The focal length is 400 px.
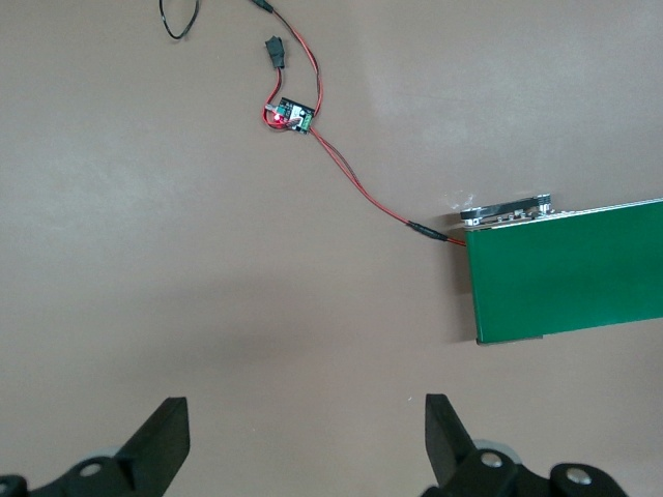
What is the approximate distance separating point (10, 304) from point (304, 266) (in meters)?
0.463

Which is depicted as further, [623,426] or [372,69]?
[623,426]

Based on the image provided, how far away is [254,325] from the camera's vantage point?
0.604m

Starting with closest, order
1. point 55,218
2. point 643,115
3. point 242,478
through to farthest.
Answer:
point 643,115, point 55,218, point 242,478

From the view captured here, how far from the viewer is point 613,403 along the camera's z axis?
0.597 m

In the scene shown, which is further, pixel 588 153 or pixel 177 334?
pixel 177 334

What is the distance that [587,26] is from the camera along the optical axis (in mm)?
519

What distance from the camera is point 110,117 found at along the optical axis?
0.566 m

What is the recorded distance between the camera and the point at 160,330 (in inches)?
24.12

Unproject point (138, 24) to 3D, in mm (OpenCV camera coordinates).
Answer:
(-269, -314, 545)

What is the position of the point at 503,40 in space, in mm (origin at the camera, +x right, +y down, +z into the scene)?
(224, -281, 527)

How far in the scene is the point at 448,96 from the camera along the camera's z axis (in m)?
0.541

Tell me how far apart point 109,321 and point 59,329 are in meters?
0.083

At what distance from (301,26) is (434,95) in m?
0.201

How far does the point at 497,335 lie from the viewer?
51.5 cm

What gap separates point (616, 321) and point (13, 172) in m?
0.854

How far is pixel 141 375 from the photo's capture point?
62.5 cm

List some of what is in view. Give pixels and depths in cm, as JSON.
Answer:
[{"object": "long dark-green belt", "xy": [570, 281], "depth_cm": 49.9}, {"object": "small circuit board", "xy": [291, 116], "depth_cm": 54.3}]
